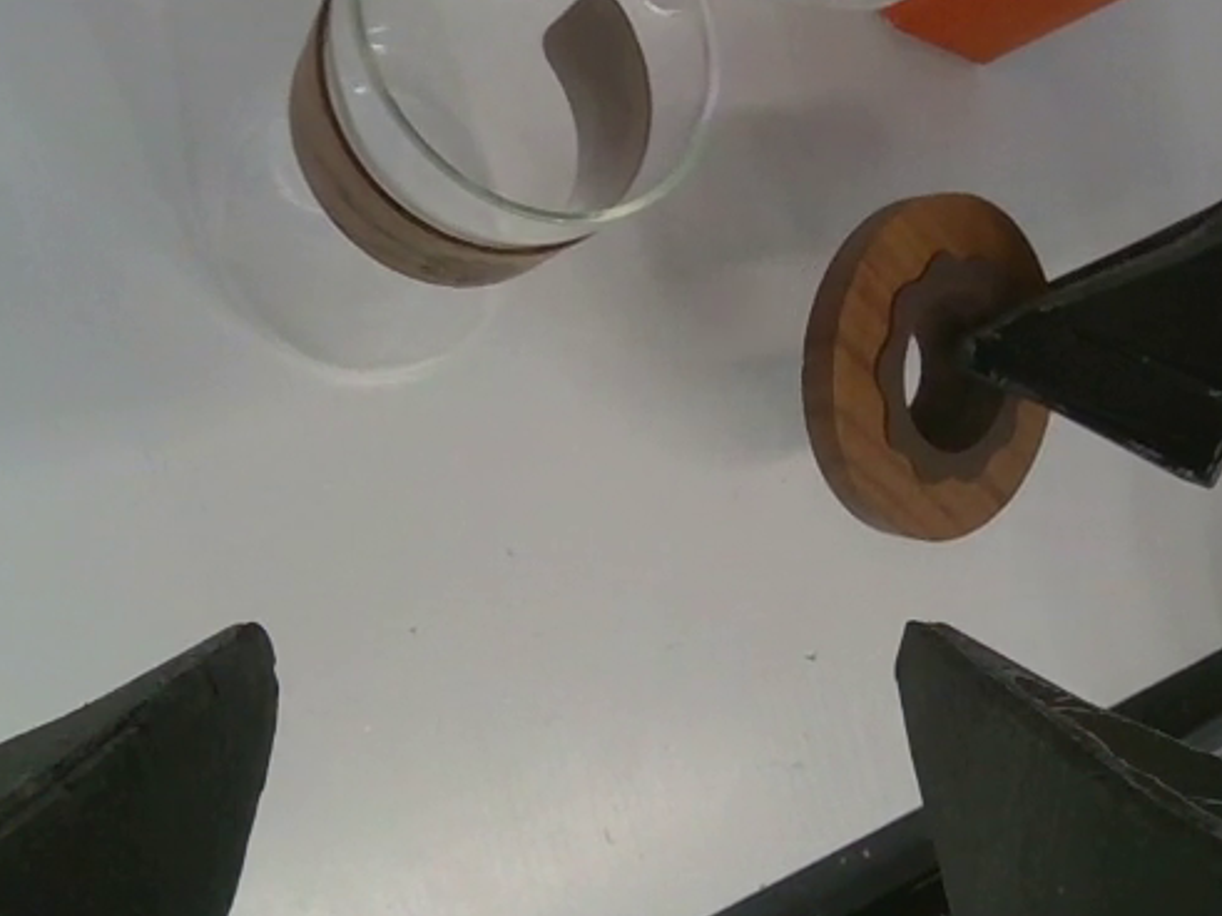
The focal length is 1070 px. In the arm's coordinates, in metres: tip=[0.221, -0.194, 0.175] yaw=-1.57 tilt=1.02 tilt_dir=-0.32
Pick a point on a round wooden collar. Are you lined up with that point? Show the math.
Round wooden collar: at (924, 459)
Going straight down, the gripper lands at: (318, 622)
Gap right in the picture ≈ 0.152 m
Gap up in the picture ≈ 0.045 m
Picture right, in the arm's axes = (cos(yaw), sin(yaw)) = (cos(-1.57), sin(-1.57)) = (0.001, -1.000)
Picture up, in the arm's axes = (-sin(yaw), cos(yaw)) = (1.000, 0.001)
Move = gap right × picture right + gap up × picture up = 0.152 × (0.001, -1.000) + 0.045 × (1.000, 0.001) = (0.045, -0.152) m
Goal = tip + move = (0.221, -0.194) + (0.045, -0.152) = (0.266, -0.346) m
Length of the move = √(0.045² + (-0.152)²) = 0.159 m
Lined up (within 0.02 m)? 0.159 ≥ 0.02, so no
